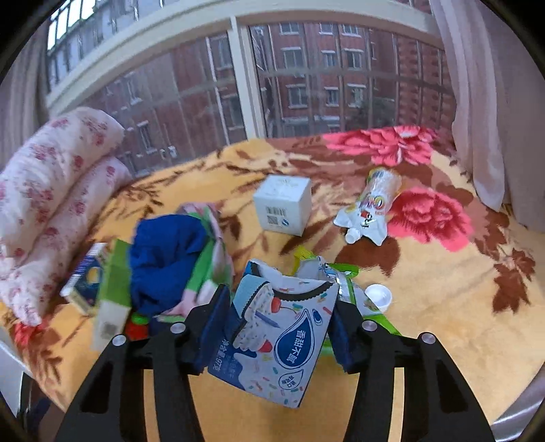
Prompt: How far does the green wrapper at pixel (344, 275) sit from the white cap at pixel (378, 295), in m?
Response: about 0.057 m

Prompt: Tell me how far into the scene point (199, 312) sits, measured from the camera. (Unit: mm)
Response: about 88 mm

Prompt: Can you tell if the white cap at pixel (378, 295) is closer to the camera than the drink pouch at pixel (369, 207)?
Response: yes

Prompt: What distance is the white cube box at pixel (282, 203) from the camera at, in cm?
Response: about 26.1 cm

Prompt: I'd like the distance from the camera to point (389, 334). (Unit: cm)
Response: about 6.8 cm

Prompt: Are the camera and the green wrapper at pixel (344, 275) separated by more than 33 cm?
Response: no

